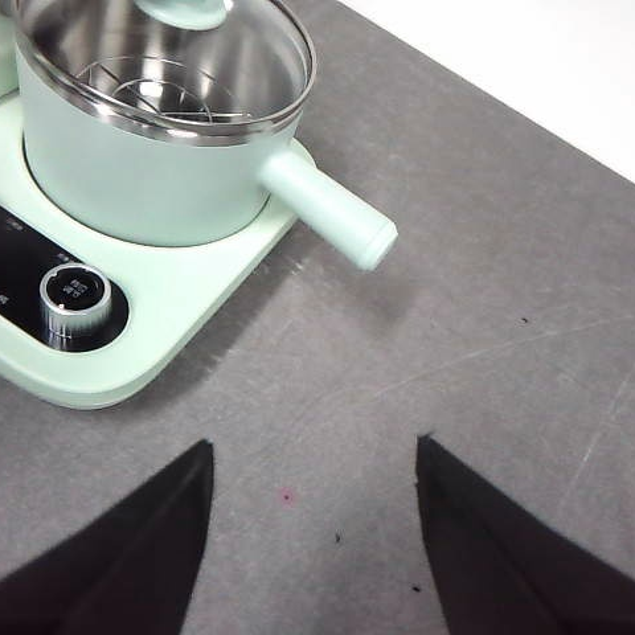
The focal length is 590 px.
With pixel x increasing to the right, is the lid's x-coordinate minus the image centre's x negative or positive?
negative
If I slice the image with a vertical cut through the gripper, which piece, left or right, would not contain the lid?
right
